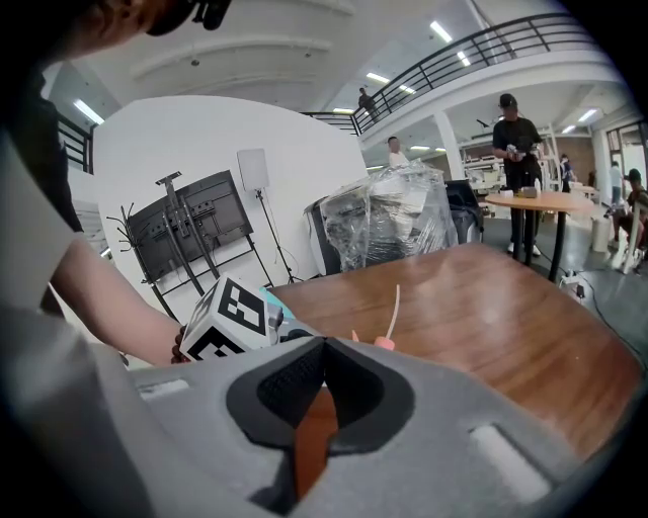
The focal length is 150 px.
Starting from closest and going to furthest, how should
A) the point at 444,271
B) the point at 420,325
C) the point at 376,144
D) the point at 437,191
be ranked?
the point at 420,325, the point at 444,271, the point at 437,191, the point at 376,144

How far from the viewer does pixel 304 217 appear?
66.43 inches

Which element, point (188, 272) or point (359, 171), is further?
point (359, 171)

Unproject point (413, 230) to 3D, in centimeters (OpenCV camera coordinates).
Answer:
(35.9, -12.0, 57.0)

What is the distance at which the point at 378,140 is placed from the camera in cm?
324.7

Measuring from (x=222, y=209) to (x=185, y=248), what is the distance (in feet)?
1.544

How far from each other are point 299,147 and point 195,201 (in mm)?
1329

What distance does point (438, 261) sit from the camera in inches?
15.65

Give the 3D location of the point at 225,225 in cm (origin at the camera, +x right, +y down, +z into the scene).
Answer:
(-91.2, -31.4, 123.6)

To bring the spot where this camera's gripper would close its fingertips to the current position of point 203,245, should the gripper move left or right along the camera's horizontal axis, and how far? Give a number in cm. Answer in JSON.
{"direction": "left", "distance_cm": 102.7}

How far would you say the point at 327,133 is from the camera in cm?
184.3

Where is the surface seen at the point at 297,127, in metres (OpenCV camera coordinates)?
(-0.364, -1.691, 1.596)

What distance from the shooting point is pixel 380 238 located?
2.085ft

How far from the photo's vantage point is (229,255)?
1.375 metres

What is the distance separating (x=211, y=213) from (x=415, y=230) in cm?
153.6

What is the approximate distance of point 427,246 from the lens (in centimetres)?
60.3

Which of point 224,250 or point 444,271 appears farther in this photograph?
point 224,250

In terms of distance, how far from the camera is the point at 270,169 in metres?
1.480

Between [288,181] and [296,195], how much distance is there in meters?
0.186

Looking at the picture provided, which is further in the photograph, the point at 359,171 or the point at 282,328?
the point at 359,171

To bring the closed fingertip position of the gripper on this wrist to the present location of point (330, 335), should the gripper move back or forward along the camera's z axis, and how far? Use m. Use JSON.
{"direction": "forward", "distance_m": 0.185}

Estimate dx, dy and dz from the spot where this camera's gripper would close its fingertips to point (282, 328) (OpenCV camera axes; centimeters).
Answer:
(-5.0, 4.0, 8.6)

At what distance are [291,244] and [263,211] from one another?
18.11 inches

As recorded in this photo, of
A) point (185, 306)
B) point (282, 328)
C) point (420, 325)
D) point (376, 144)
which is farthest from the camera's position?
point (376, 144)

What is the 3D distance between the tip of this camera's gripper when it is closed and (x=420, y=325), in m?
0.231

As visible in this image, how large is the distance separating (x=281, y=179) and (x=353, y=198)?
132.2 centimetres

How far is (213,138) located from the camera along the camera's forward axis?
1.114 meters
